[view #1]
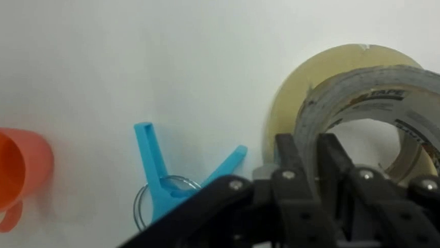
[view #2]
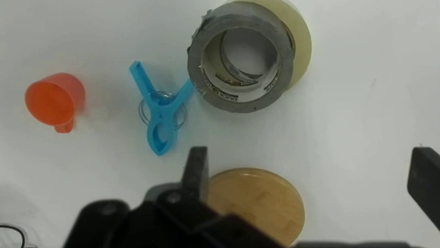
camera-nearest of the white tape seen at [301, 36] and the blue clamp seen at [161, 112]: white tape
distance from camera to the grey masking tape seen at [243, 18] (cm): 32.6
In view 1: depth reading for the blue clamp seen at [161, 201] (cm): 26.0
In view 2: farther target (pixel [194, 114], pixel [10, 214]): pixel [10, 214]
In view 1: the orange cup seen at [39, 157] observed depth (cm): 26.8
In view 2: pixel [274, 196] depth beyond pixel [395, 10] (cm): 12.3
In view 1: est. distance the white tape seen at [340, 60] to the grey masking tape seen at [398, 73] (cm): 7.5
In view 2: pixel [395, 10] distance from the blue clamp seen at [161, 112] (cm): 28.3
